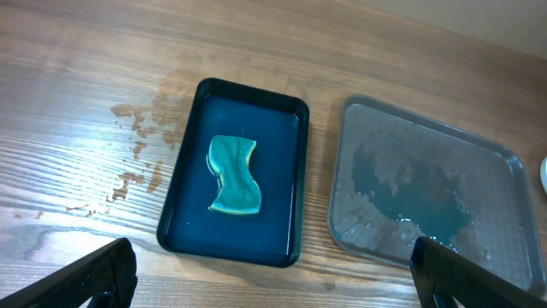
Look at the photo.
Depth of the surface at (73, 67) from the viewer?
441 millimetres
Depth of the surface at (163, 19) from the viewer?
521 millimetres
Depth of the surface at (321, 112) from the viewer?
517 millimetres
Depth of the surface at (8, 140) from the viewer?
376 millimetres
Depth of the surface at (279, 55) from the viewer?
550 millimetres
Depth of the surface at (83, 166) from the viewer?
384 millimetres
